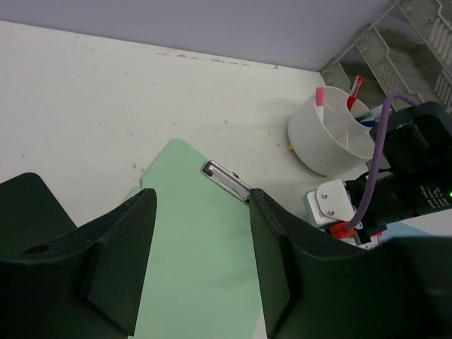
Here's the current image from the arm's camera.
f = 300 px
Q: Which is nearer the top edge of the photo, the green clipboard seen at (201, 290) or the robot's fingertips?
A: The robot's fingertips
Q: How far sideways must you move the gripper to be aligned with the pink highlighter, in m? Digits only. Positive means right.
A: +0.180
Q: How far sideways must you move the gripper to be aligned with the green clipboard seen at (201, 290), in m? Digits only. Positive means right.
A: -0.008
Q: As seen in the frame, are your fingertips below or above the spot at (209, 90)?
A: Below
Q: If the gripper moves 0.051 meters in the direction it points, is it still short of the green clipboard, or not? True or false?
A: False
